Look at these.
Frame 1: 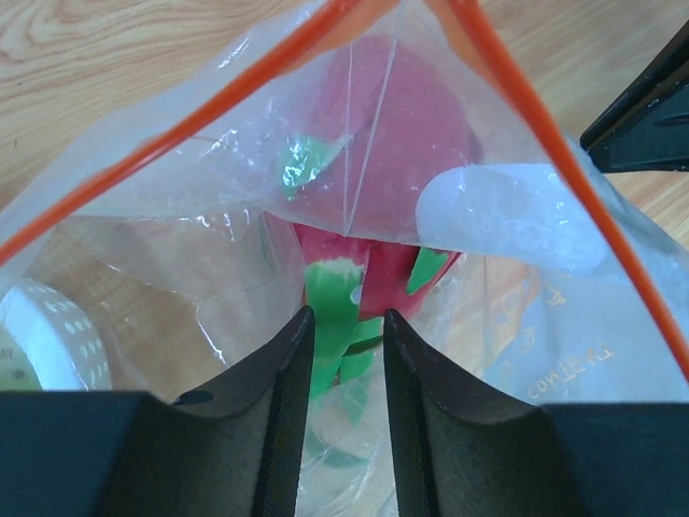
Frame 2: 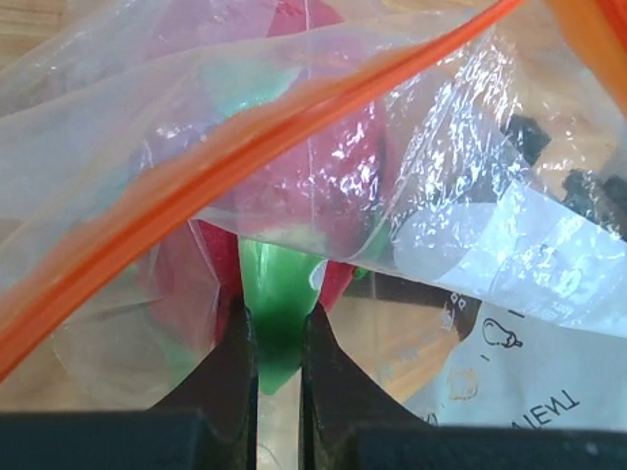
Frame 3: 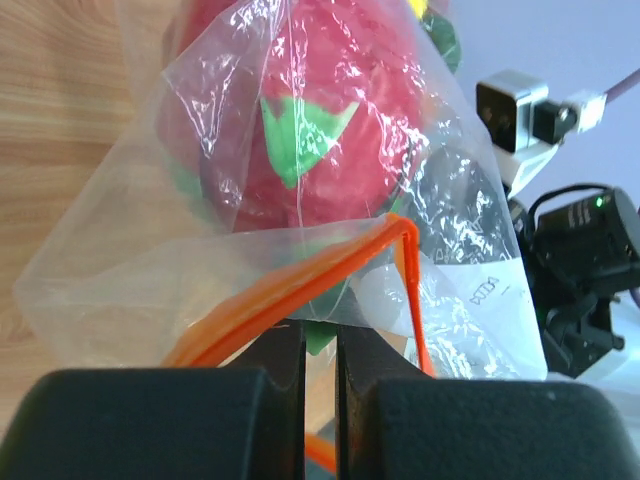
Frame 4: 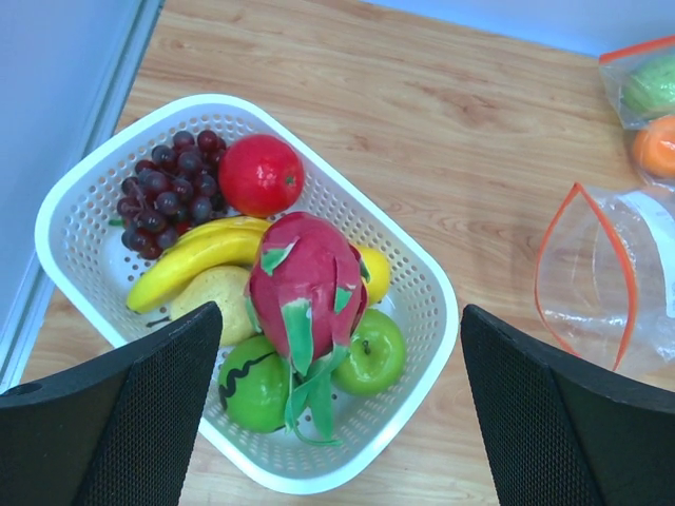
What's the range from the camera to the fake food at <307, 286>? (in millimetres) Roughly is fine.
about 284 millimeters

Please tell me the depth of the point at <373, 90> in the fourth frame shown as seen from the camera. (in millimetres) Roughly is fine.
about 546 millimeters

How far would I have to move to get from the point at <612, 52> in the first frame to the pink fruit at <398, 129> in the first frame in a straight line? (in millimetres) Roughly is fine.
about 173 millimeters

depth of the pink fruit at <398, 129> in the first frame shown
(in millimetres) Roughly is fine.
about 174 millimeters

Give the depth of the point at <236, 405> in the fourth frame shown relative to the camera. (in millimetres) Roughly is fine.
about 333 millimeters

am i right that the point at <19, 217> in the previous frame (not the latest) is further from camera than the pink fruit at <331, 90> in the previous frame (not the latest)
yes

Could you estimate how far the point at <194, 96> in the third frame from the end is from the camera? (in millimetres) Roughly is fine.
about 118 millimeters

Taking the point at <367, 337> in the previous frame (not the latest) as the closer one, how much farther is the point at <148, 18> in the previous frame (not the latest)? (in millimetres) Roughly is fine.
about 169 millimeters

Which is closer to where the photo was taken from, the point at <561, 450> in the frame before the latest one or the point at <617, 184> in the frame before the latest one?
the point at <561, 450> in the frame before the latest one

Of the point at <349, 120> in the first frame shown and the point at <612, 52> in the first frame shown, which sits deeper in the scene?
the point at <612, 52> in the first frame shown

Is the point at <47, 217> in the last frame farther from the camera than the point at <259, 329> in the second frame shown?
yes

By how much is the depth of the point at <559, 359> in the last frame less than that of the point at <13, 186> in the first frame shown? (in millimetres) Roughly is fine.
116 millimeters

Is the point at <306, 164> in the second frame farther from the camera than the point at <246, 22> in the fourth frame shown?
no

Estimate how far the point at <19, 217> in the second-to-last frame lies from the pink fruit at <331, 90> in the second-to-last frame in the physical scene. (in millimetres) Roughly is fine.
about 174 millimeters

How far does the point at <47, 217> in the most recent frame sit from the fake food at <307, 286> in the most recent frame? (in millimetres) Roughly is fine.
about 234 millimeters

